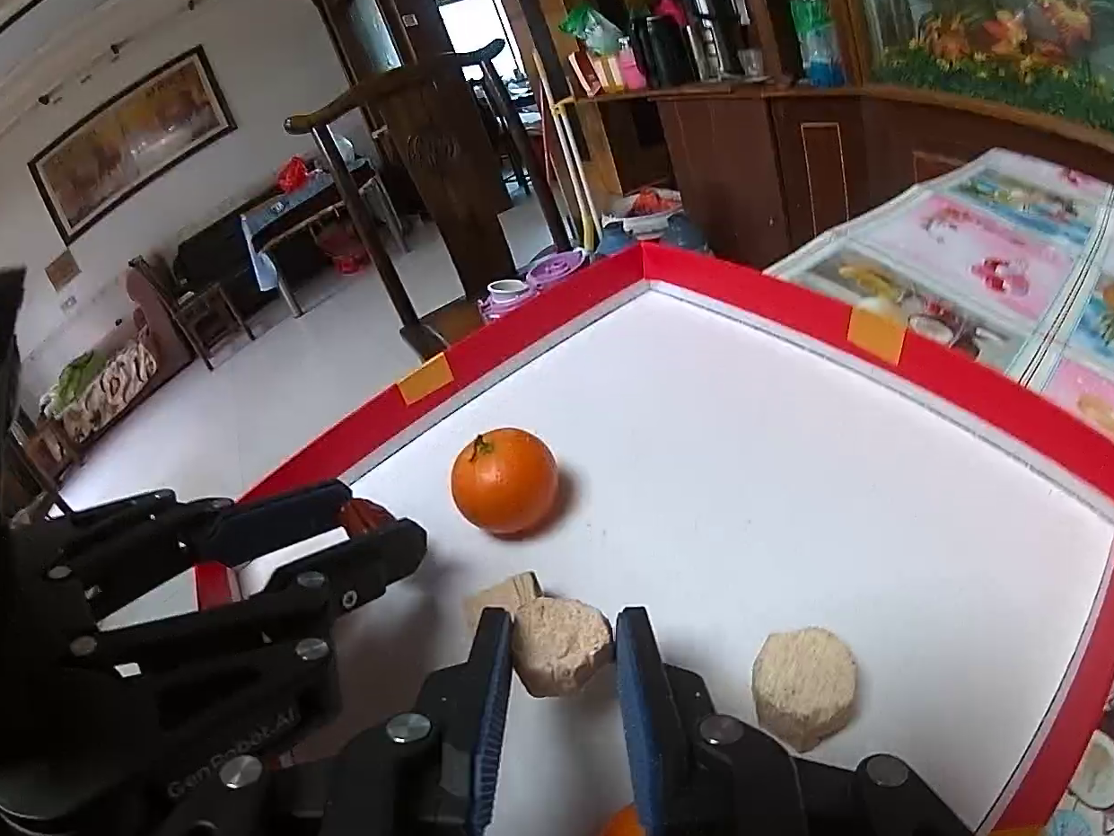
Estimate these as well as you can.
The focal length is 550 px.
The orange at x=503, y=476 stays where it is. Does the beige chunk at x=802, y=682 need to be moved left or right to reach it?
left
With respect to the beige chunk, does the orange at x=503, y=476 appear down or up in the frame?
up
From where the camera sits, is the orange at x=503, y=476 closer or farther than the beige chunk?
farther
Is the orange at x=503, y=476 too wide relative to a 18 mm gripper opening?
yes
